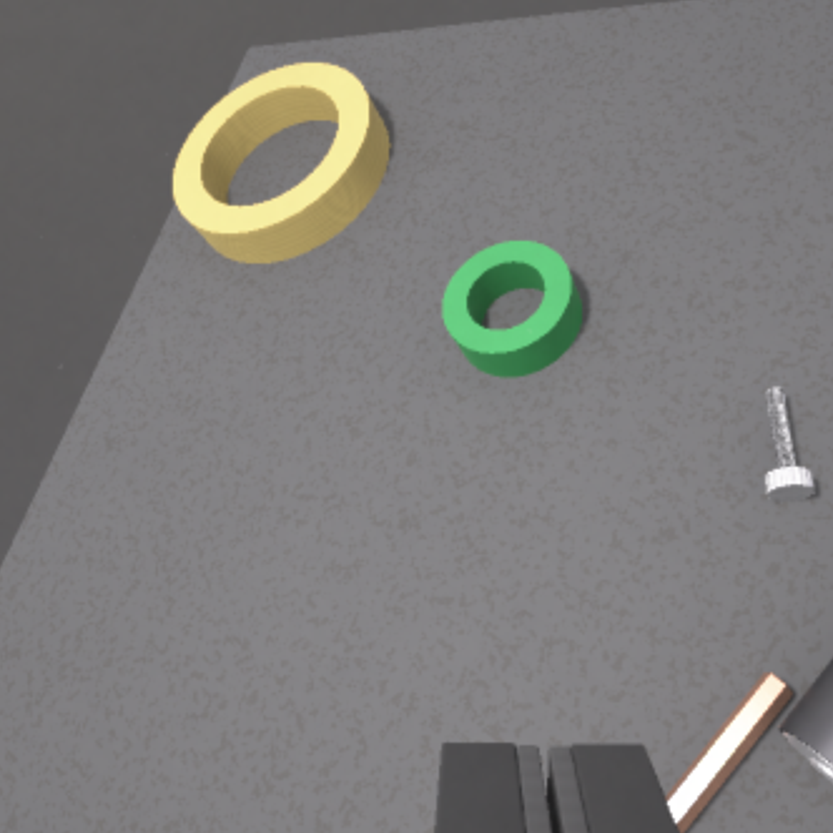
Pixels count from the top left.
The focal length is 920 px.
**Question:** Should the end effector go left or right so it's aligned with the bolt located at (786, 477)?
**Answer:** right

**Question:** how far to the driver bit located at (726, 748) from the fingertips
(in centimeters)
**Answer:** 19.8 centimeters

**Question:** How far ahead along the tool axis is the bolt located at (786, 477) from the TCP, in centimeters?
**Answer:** 19.7 centimeters

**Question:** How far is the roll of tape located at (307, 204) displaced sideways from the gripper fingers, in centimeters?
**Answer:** 7.3 centimeters left

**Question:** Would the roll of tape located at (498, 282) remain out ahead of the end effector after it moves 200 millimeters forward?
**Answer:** yes

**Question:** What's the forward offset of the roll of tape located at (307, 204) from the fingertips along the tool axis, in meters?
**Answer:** 0.344 meters

